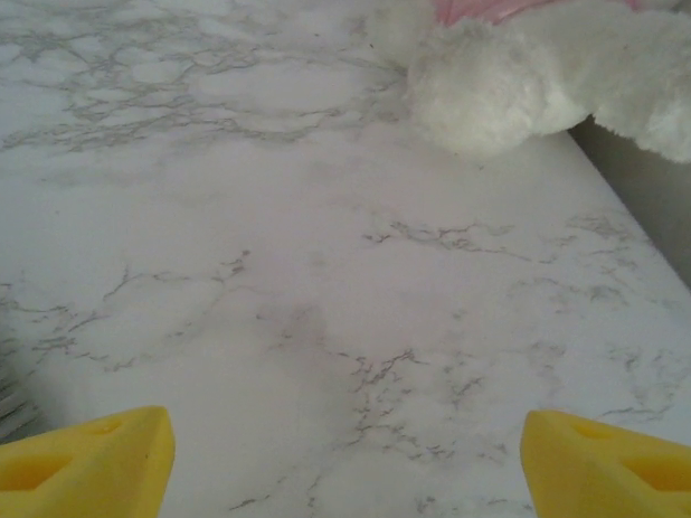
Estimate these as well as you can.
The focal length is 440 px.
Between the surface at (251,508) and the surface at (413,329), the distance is 104 mm.
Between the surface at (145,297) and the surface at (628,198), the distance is 343 mm.
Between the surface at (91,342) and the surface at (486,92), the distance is 200 mm.
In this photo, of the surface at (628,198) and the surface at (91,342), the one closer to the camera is the surface at (91,342).
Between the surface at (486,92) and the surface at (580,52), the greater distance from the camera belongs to the surface at (580,52).
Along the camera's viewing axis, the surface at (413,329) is 214 mm out.
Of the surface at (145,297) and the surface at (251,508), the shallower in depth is the surface at (251,508).
